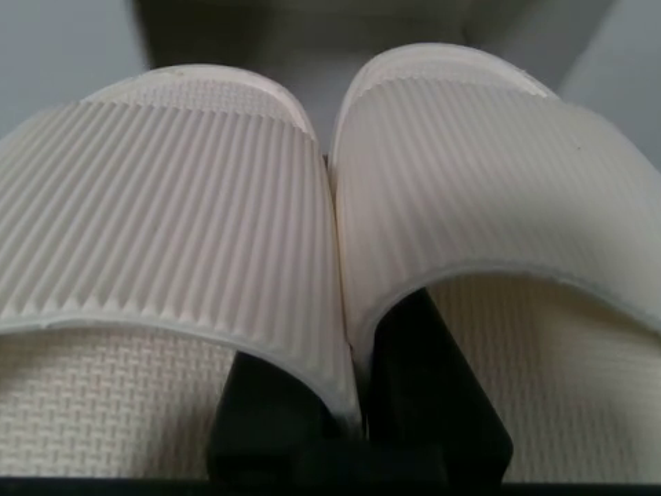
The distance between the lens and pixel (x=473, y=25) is 47 cm.
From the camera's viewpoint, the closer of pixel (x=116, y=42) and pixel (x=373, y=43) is pixel (x=116, y=42).
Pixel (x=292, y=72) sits 46 cm from the camera.
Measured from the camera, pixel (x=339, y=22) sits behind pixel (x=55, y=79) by 23 cm.
